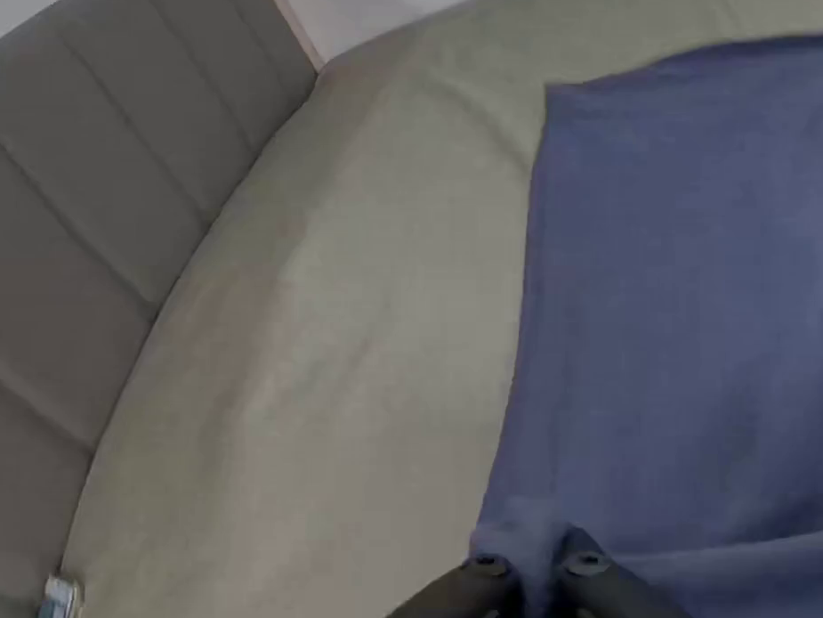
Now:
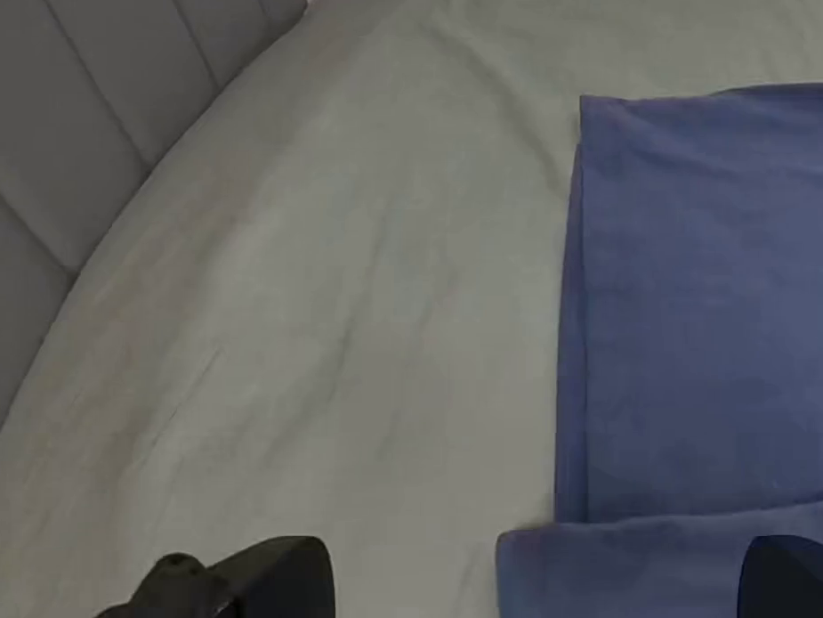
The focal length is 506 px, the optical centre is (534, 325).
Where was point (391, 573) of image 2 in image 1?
[440, 422]
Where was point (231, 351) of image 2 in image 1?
[310, 321]
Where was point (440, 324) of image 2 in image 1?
[461, 268]
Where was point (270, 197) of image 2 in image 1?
[323, 219]
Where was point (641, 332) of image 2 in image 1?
[597, 243]
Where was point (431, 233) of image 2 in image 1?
[448, 216]
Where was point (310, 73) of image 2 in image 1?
[335, 128]
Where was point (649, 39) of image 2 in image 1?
[599, 53]
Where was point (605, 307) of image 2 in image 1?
[572, 234]
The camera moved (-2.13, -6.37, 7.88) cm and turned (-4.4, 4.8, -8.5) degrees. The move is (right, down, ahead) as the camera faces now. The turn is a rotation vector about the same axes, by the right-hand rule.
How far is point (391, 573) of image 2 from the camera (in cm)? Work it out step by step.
Same point in image 1: (440, 422)
Lens distortion: too large to triangulate
Depth by eye ≈ 15.3 cm
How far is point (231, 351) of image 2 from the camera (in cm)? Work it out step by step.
Same point in image 1: (310, 321)
Lens distortion: too large to triangulate
Depth by eye ≈ 22.6 cm
